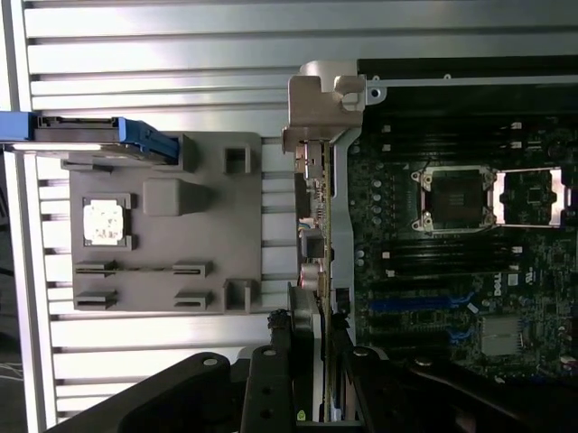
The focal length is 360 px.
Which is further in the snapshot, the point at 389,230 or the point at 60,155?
the point at 389,230

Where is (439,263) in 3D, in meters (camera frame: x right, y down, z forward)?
(0.171, 0.049, 0.400)

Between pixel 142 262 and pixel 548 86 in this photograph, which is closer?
pixel 548 86

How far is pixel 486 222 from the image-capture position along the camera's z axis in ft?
1.307

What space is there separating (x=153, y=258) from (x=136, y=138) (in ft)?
0.623

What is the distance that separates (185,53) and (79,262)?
265 mm

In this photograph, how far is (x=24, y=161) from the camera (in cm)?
40.7

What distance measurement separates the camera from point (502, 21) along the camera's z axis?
404 mm

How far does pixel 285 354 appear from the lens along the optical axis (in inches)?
4.49

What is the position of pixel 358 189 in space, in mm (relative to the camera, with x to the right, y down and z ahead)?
(78, -35, 396)

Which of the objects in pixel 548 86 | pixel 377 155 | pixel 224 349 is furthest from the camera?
pixel 224 349

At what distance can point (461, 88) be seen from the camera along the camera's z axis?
257 mm

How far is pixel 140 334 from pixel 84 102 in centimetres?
27.9

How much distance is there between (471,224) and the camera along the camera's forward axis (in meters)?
0.399

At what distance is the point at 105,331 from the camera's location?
42.2 centimetres

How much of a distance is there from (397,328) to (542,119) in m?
0.286

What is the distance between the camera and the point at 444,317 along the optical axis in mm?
408

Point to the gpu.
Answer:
[322,221]
